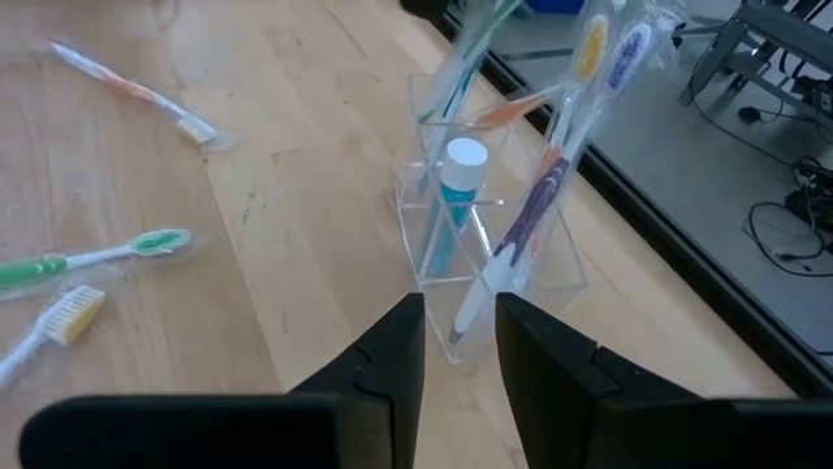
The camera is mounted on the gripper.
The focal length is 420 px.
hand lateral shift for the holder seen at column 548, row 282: 82 mm right
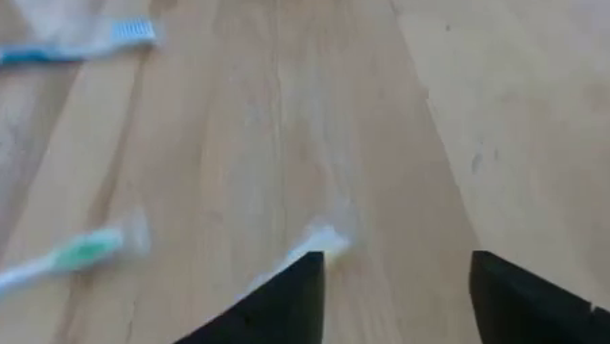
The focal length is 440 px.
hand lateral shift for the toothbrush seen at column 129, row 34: 177 mm left
